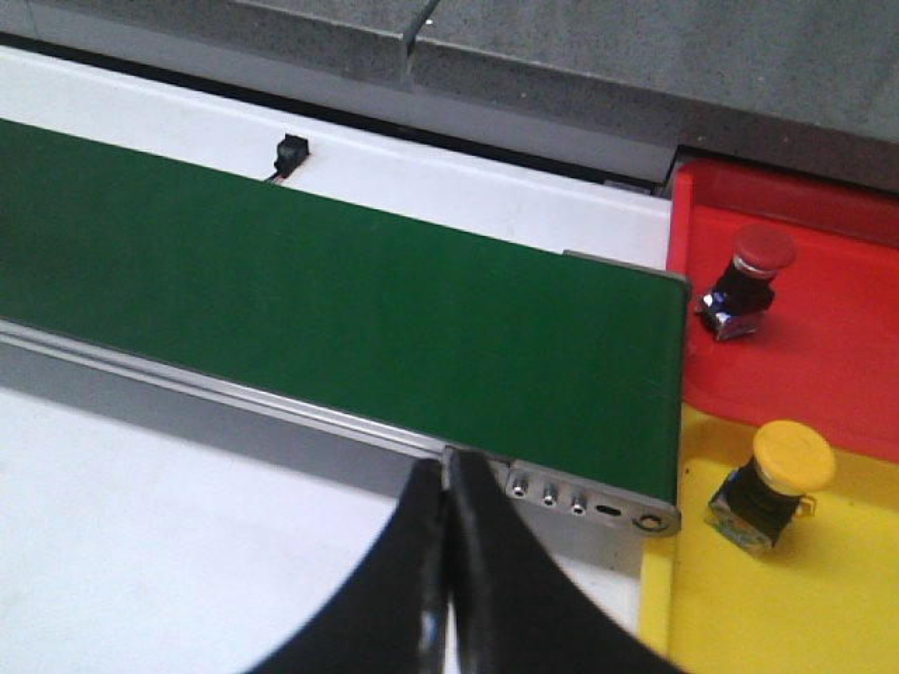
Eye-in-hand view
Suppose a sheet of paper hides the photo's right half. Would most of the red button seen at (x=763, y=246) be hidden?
Yes
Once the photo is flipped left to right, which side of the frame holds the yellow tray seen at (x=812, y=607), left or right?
Left
